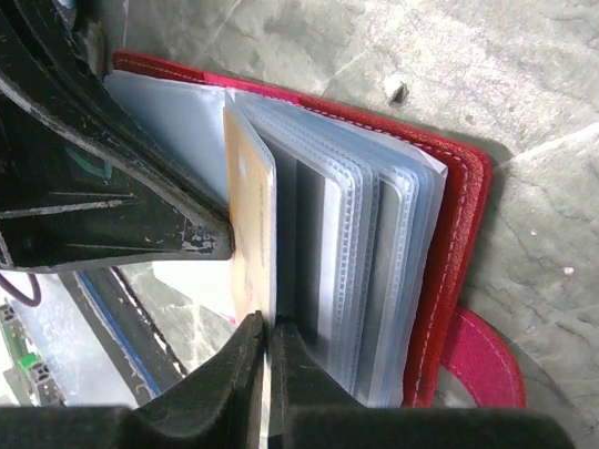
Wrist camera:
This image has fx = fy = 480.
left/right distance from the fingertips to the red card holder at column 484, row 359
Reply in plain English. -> I need to move sideways to line up with the red card holder at column 484, row 359, and the move is 55 millimeters to the right.
